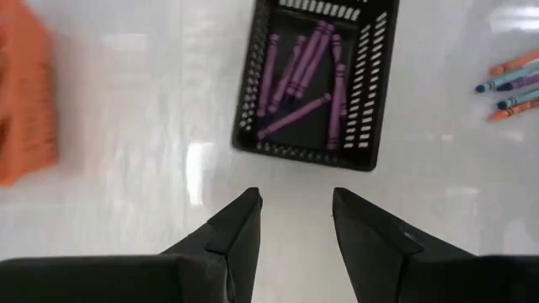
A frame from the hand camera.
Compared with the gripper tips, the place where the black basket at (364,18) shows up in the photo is higher.
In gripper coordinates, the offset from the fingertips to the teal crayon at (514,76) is 236mm right, 35mm up and 190mm forward.
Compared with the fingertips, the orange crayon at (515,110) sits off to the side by 236mm right.
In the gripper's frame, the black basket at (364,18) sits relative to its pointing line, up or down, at 87mm up.
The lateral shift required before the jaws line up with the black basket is 74mm right.
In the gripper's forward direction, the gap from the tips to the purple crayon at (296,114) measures 149mm.
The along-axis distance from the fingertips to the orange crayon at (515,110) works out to 176mm.
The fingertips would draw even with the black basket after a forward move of 181mm.
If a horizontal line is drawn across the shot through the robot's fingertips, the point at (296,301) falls below it.
